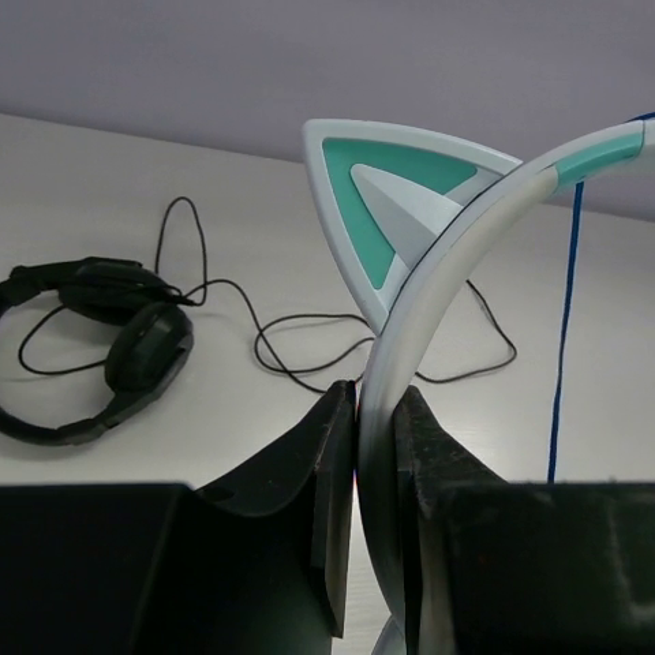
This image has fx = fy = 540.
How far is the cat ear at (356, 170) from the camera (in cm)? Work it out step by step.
Actual size ≈ 3.9 cm
Opposite edges: (304, 127), (436, 237)
Size in the image = sqrt((436 - 304)^2 + (237 - 127)^2) = 172 px
Distance = focal length * actual size / size in the image = 540 * 3.9 / 172 = 12.2 cm
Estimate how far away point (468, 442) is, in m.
0.565
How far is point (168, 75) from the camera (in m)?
0.560
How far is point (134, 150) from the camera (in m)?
0.607
